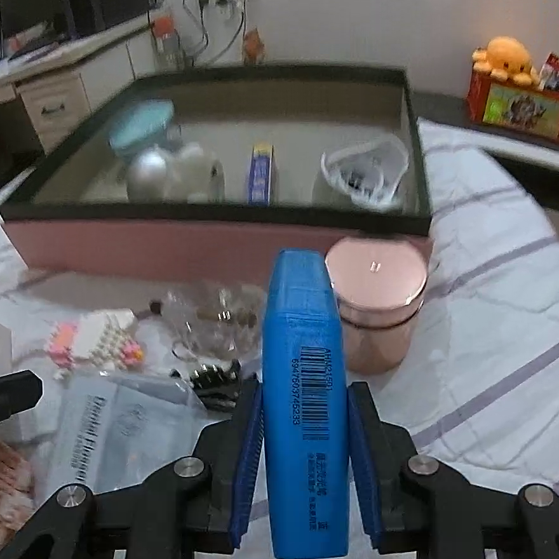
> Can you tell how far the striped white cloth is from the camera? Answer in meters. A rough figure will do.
That's 0.17 metres.
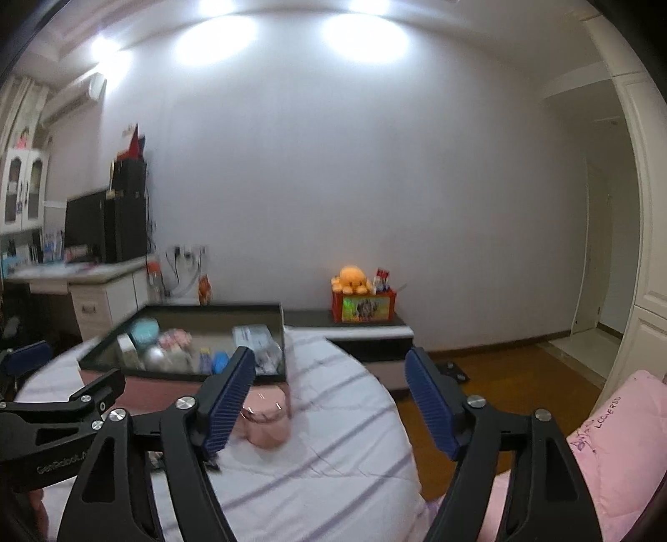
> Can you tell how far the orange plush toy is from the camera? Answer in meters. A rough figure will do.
That's 1.31 metres.
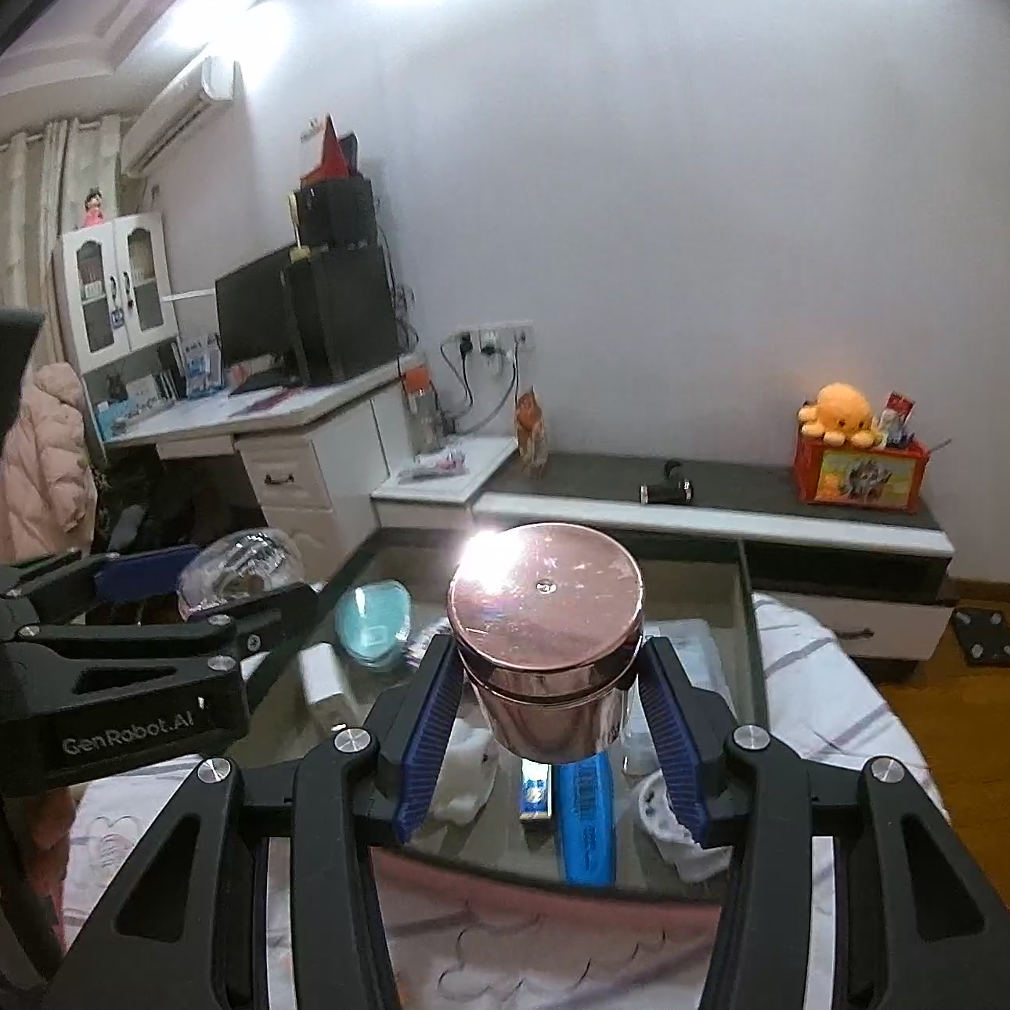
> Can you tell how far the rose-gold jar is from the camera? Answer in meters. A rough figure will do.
That's 0.11 metres.
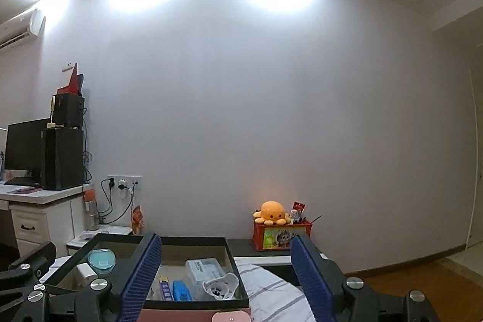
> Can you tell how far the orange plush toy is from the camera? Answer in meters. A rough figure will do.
That's 1.31 metres.
